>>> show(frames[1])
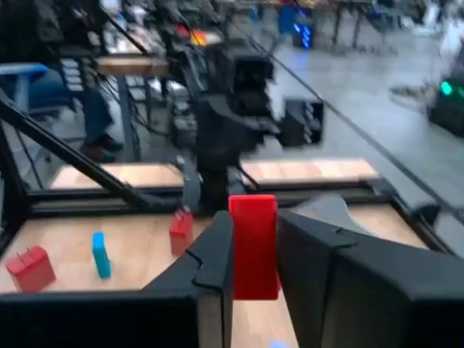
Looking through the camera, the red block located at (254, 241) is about 0.1 meters away.
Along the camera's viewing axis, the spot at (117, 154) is 2.3 meters out.
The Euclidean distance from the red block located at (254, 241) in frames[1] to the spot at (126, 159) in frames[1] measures 2.2 meters.
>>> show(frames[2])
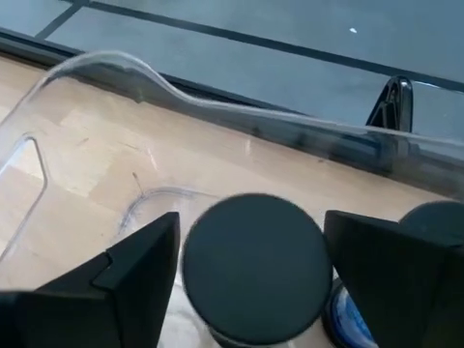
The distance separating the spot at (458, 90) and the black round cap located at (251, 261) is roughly 1.8 meters.
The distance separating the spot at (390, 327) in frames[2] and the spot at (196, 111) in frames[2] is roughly 0.2 meters.
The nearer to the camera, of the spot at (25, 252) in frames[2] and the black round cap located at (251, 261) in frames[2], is the black round cap located at (251, 261) in frames[2].
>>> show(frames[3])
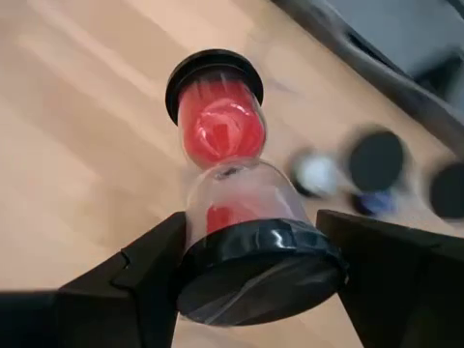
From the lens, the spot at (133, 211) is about 0.3 meters away.
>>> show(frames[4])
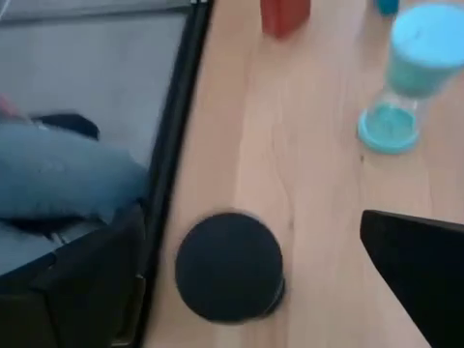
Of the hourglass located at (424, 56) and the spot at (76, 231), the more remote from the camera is the spot at (76, 231).
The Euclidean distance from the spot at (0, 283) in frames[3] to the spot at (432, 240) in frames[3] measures 0.3 meters.
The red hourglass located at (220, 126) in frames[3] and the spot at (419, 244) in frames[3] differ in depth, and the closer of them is the spot at (419, 244) in frames[3].
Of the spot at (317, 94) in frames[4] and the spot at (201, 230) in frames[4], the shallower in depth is the spot at (201, 230) in frames[4].
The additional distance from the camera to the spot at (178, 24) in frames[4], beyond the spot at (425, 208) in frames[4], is 0.1 meters.
